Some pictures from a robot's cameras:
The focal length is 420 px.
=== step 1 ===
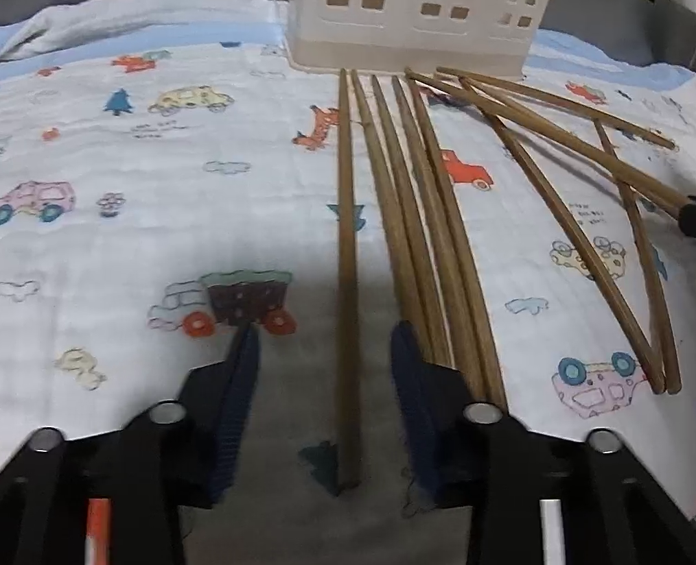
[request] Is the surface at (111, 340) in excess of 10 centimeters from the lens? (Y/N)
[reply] Y
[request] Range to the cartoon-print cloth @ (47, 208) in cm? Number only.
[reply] 16.0
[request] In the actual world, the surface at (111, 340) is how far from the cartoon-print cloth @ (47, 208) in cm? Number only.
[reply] 8.3
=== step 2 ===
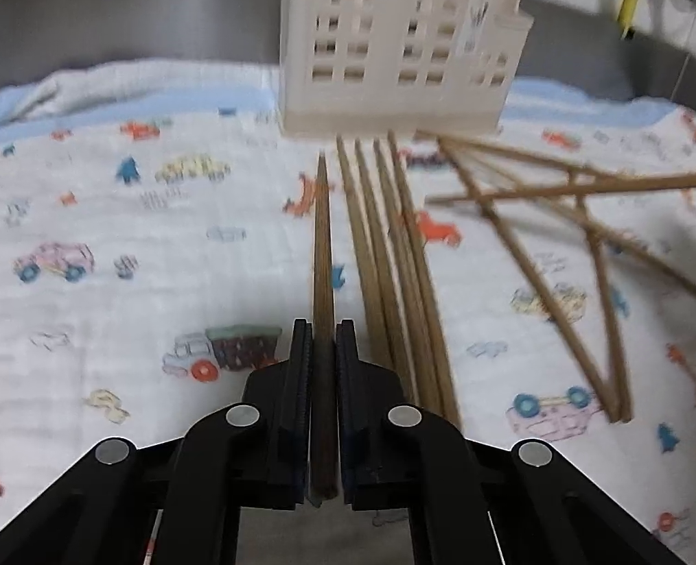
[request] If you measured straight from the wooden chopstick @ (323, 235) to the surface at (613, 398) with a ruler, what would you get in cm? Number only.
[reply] 18.2
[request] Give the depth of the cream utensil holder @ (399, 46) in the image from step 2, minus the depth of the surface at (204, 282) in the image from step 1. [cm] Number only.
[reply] 9.8
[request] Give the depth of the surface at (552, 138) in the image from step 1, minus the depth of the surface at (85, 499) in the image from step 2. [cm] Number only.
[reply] 17.6
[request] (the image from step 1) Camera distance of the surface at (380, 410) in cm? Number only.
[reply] 13.7
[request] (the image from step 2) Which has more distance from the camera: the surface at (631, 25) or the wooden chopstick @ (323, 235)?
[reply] surface at (631, 25)
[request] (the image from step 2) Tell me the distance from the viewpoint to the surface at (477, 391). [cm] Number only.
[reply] 18.4
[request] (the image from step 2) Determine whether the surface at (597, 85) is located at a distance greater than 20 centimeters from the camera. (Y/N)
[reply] Y
